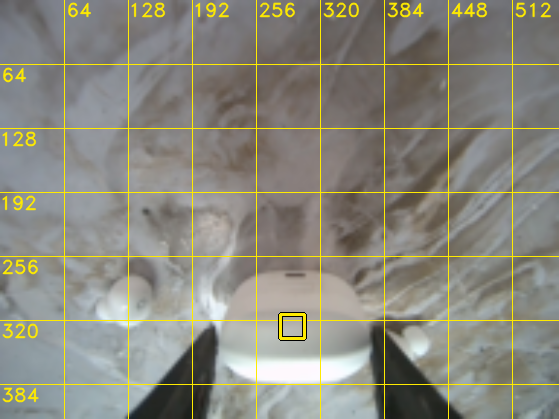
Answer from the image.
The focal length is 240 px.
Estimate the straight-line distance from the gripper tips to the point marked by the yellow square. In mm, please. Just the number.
16

